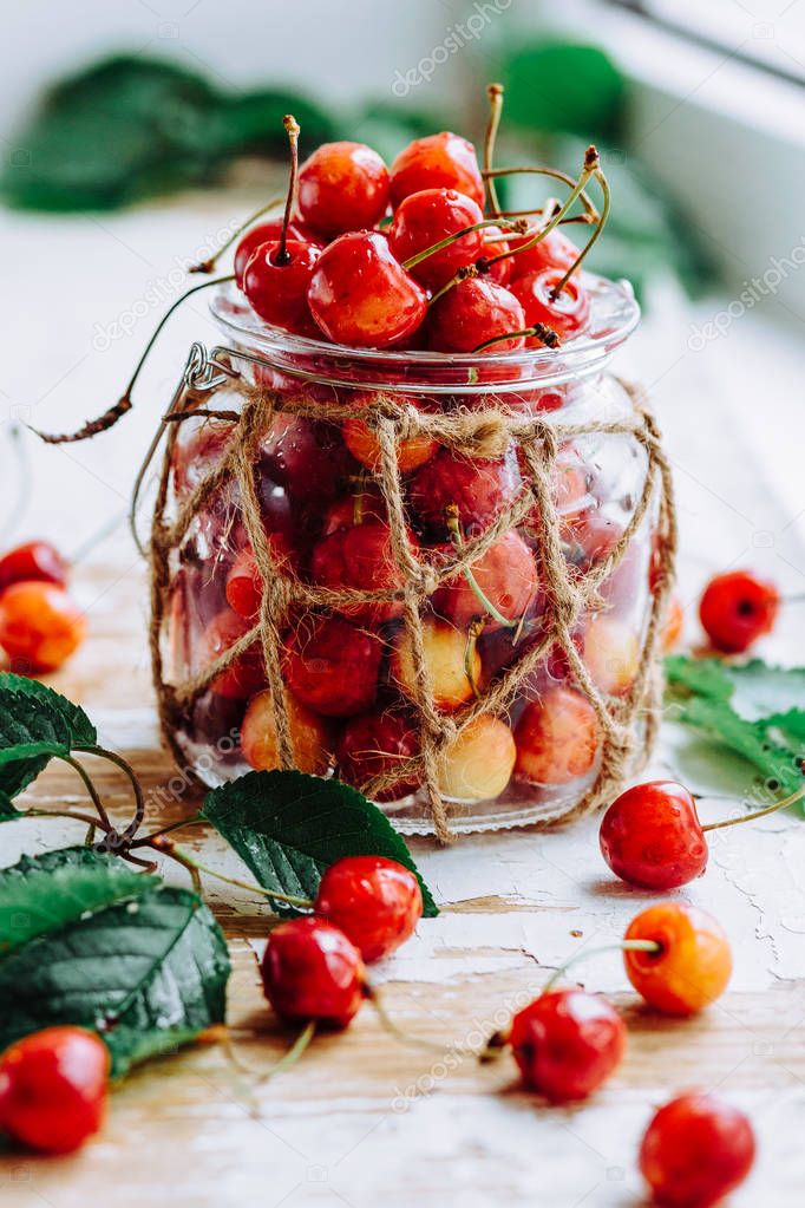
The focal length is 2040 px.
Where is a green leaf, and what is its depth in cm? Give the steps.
Pixel: (301, 830)
Opposite edges: (204, 805), (414, 863)
Apparent size = √((414 - 204)² + (863 - 805)²) = 218 px
Actual size ≈ 4.2 cm
Depth = focal length · actual size / apparent size = 2040 · 4.2 / 218 = 39.3 cm
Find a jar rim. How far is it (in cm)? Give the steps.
Pixel: (427, 363)
Opposite edges: (235, 348), (630, 333)
Apparent size = √((630 - 235)² + (348 - 333)²) = 395 px
Actual size ≈ 7.9 cm
Depth = focal length · actual size / apparent size = 2040 · 7.9 / 395 = 40.8 cm
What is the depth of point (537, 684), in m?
0.423
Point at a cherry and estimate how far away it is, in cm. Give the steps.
Pixel: (365, 293)
Opposite edges: (327, 248), (401, 339)
Apparent size = √((401 - 327)² + (339 - 248)²) = 117 px
Actual size ≈ 2.3 cm
Depth = focal length · actual size / apparent size = 2040 · 2.3 / 117 = 40.1 cm
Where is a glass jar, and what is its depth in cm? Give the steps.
Pixel: (447, 555)
Opposite edges: (163, 482), (650, 651)
Apparent size = √((650 - 163)² + (651 - 482)²) = 515 px
Actual size ≈ 10.5 cm
Depth = focal length · actual size / apparent size = 2040 · 10.5 / 515 = 41.6 cm
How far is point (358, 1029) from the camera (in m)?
0.375
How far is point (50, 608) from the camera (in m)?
0.507
